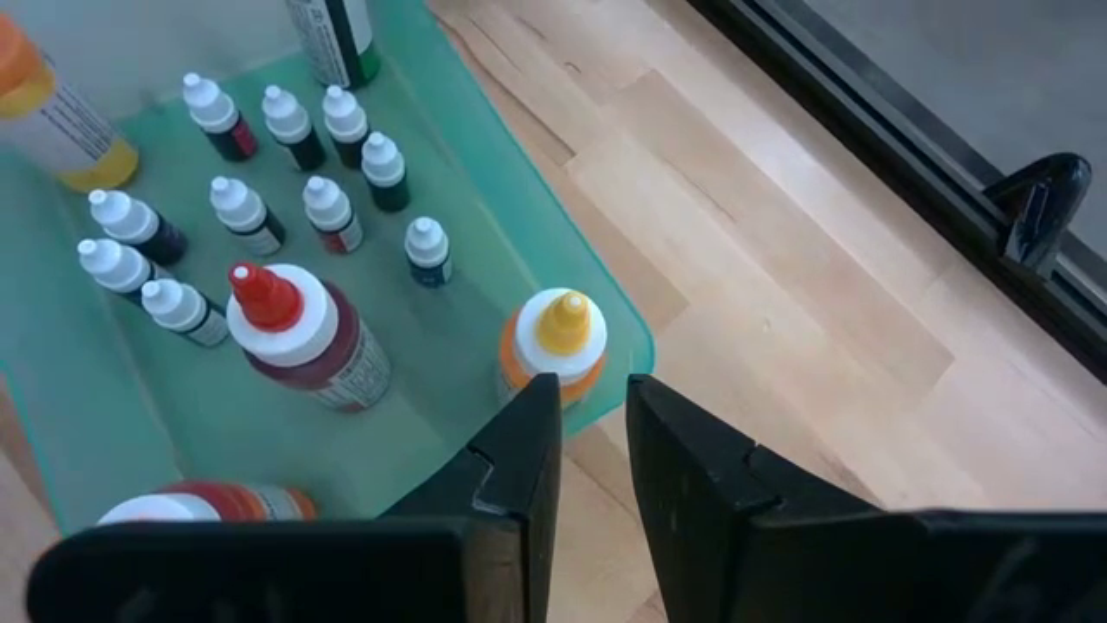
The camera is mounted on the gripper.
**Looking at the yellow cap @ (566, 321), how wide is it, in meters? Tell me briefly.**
The width of the yellow cap @ (566, 321) is 0.014 meters.

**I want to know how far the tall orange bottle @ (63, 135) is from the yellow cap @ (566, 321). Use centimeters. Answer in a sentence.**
The real-world distance between the tall orange bottle @ (63, 135) and the yellow cap @ (566, 321) is approximately 22.2 centimeters.

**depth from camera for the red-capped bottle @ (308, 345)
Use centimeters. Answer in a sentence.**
The red-capped bottle @ (308, 345) has a depth from the camera of 15.7 centimeters.

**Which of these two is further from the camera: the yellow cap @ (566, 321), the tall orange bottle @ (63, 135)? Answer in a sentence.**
Of the yellow cap @ (566, 321) and the tall orange bottle @ (63, 135), the one farther from the camera is the tall orange bottle.

